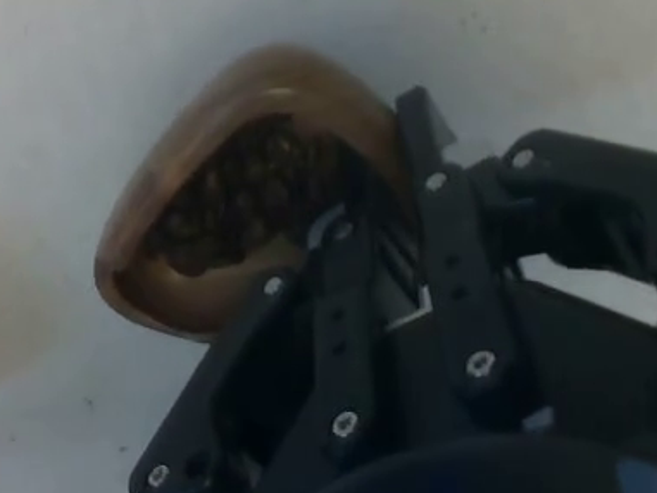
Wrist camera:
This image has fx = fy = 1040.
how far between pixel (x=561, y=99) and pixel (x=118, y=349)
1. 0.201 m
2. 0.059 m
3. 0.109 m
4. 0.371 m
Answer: 1.
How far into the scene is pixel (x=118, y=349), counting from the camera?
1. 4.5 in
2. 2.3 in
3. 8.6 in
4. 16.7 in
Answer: 4.
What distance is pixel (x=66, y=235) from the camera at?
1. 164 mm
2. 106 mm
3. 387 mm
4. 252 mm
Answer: 3.
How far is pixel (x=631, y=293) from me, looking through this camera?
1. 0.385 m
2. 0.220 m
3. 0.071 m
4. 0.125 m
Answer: 1.
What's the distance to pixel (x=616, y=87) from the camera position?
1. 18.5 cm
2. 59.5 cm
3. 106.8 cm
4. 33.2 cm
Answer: 4.
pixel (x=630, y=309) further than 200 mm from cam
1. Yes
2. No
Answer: 1.
